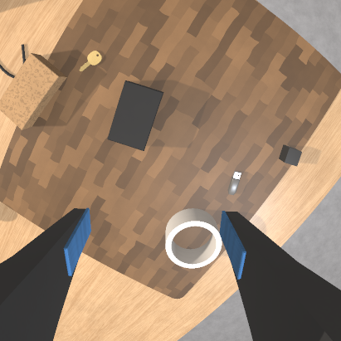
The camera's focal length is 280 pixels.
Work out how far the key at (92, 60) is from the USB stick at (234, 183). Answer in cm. 30.6 cm
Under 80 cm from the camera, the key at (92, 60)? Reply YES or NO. YES
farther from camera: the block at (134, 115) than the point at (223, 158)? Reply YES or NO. NO
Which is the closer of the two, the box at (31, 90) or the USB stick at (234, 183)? Pretty sure it's the box.
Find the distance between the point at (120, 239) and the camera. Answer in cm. Close to 49.9 cm.
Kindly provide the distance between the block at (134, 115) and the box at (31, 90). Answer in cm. roughly 16.9 cm
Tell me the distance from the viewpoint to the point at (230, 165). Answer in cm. I'd say 46.0 cm.
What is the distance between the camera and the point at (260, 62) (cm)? Depth: 40.9 cm.
